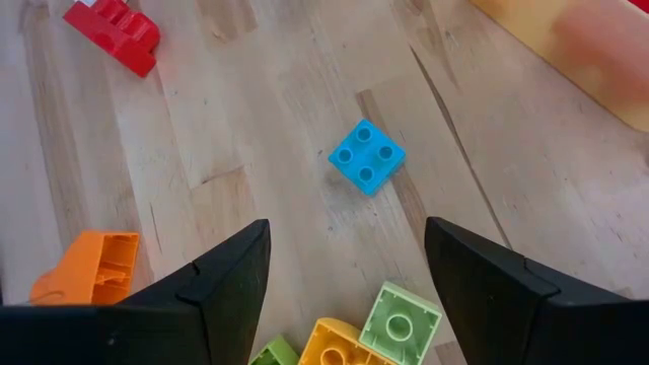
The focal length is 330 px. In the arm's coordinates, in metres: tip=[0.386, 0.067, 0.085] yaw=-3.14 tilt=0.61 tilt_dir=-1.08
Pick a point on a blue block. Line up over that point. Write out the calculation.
Blue block: pixel (365, 155)
Going straight down, the gripper lands at: (389, 237)
Gap right in the picture ~ -0.010 m
Gap up in the picture ~ 0.045 m
Picture right, in the arm's axes = (cos(yaw), sin(yaw)) = (cos(-3.14), sin(-3.14)) = (-1.000, -0.002)
Picture up, in the arm's axes = (-sin(yaw), cos(yaw)) = (0.002, -1.000)
Move = gap right * picture right + gap up * picture up = -0.010 * (-1.000, -0.002) + 0.045 * (0.002, -1.000) = (0.010, -0.045) m
Goal = tip + move = (0.386, 0.067) + (0.010, -0.045) = (0.396, 0.022) m
Length of the move = sqrt(0.010**2 + (-0.045)**2) = 0.046 m
Already lined up (within 0.02 m)? 0.046 >= 0.02, so no
